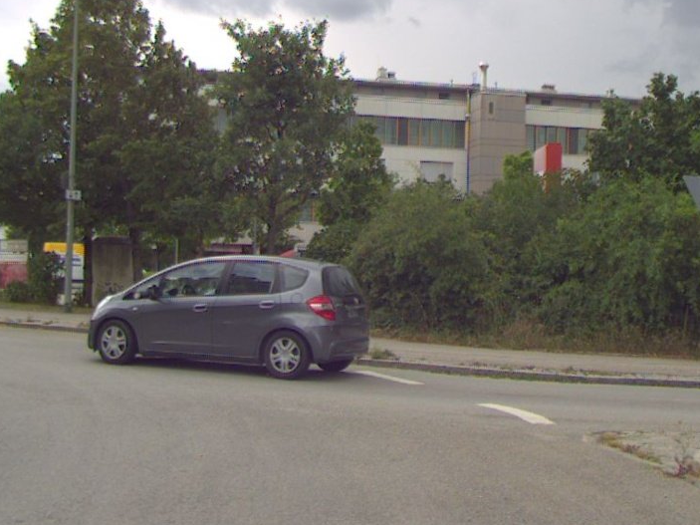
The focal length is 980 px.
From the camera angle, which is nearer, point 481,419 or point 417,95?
point 481,419

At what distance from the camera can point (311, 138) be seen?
2375 cm

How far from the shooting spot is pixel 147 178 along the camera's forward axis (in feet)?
78.3

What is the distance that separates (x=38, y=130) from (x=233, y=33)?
5597 millimetres

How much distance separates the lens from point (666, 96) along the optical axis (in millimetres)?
20615

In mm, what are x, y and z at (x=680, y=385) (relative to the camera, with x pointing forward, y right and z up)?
(11248, 3791, -1346)

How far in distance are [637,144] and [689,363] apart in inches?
324

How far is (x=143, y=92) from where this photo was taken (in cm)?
2502

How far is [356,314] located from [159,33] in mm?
16511

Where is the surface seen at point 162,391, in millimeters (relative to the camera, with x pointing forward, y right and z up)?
(8947, -1707, -1129)

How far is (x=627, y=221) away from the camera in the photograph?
1644 cm

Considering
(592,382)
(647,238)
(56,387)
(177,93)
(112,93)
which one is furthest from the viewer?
(177,93)

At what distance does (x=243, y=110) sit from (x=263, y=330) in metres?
12.6

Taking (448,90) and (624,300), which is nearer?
(624,300)

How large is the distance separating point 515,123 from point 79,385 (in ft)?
211

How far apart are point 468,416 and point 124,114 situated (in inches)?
741

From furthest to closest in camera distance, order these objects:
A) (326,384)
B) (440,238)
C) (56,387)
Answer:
1. (440,238)
2. (326,384)
3. (56,387)

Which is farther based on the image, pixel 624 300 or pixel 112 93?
pixel 112 93

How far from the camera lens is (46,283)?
85.1ft

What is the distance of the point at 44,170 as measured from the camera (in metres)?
25.6

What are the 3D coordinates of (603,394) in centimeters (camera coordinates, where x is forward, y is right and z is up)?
(1009, 261, -131)

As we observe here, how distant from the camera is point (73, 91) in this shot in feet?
83.2

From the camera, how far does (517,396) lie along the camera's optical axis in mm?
9638
